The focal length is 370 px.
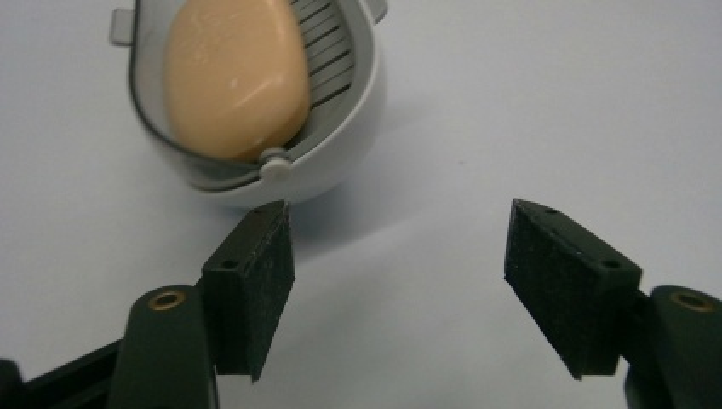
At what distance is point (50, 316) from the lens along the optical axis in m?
0.14

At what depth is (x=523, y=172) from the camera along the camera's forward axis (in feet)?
0.58

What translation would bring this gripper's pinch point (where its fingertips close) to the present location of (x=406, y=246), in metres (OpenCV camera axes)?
(0.009, 0.010, 0.042)

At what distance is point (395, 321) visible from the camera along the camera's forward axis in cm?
14.0

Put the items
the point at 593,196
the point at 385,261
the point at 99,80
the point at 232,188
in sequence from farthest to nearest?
the point at 99,80
the point at 593,196
the point at 385,261
the point at 232,188

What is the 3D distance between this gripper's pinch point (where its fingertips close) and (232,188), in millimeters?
54

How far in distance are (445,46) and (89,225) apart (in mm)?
211

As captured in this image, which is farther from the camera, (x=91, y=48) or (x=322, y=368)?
(x=91, y=48)

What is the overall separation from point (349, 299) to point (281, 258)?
6.4 centimetres

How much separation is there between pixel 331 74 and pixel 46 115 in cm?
15.2

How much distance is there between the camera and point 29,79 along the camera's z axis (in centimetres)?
19.9

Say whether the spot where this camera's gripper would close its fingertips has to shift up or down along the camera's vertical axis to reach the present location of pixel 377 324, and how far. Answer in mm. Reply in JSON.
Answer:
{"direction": "down", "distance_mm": 37}

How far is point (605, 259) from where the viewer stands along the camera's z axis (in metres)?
0.07

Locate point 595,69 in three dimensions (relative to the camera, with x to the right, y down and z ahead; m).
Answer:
(0.141, -0.082, 0.221)

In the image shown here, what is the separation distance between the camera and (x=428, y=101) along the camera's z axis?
0.20m

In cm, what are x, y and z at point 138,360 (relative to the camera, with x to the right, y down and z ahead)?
(-3.2, 2.2, 5.3)

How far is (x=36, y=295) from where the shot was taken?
0.14 meters

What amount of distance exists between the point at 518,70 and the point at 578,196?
8.9 cm

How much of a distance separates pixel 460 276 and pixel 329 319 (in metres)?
0.06

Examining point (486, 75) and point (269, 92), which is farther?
point (486, 75)

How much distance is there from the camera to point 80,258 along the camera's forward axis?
148 mm

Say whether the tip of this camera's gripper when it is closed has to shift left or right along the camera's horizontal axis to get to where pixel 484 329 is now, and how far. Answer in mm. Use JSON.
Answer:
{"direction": "right", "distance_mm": 37}

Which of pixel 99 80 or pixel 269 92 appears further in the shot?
pixel 99 80

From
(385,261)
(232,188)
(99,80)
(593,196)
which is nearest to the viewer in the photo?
(232,188)

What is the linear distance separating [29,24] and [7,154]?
0.342 ft

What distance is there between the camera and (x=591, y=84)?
214 mm

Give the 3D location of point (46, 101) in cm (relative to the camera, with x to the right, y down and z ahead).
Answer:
(-16.4, -5.4, 19.1)
